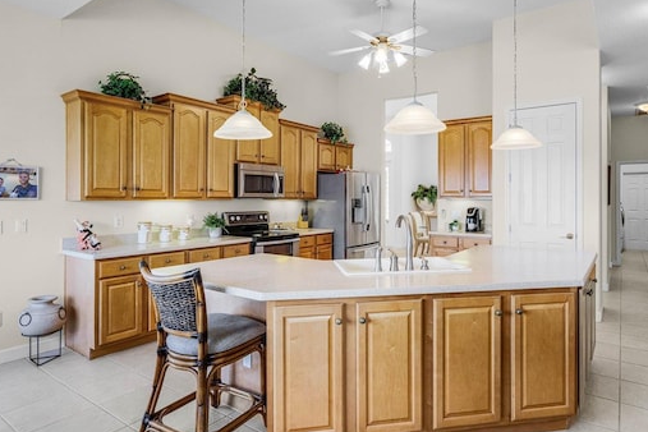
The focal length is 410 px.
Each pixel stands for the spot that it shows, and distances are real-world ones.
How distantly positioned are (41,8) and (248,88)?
82.7 inches

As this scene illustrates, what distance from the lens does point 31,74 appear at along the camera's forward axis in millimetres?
3636

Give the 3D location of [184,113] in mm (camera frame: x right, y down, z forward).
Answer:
(-1457, -1092, 4408)

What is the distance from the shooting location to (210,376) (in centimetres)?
204

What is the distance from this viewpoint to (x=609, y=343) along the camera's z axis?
3.68 metres

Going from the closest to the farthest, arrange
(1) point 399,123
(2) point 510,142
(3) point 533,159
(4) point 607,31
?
(1) point 399,123 < (2) point 510,142 < (4) point 607,31 < (3) point 533,159

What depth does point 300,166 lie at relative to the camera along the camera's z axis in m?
5.92

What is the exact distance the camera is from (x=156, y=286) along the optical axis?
2.08 meters

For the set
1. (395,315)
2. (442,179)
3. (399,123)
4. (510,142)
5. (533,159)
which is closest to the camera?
(395,315)

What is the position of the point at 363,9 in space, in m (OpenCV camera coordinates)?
(0.45, -2.33, 4.53)

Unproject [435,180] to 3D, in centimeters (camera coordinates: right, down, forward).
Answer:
(285, -91, 1035)

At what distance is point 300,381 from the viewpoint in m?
2.07

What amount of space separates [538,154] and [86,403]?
4.63 meters

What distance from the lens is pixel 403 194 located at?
34.0 ft

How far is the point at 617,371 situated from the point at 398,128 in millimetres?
2525

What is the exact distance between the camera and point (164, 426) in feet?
7.22

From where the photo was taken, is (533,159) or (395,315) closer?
(395,315)

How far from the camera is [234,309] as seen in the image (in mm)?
2568

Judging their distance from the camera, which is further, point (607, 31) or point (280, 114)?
point (280, 114)

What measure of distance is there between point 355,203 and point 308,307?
13.7ft

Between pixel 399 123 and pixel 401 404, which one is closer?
pixel 401 404

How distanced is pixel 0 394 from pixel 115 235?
157 cm

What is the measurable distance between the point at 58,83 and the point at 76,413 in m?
2.76
